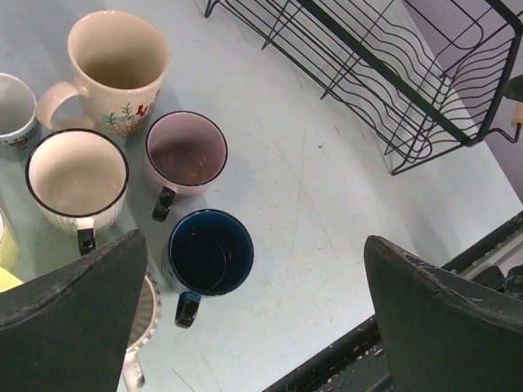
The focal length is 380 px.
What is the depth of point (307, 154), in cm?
56.9
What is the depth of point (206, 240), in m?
0.456
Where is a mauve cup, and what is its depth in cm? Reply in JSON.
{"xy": [186, 145], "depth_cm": 47.3}
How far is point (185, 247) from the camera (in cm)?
44.5
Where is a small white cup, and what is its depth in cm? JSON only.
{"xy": [78, 165], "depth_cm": 41.4}
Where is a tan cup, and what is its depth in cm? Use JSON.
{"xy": [119, 52], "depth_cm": 39.6}
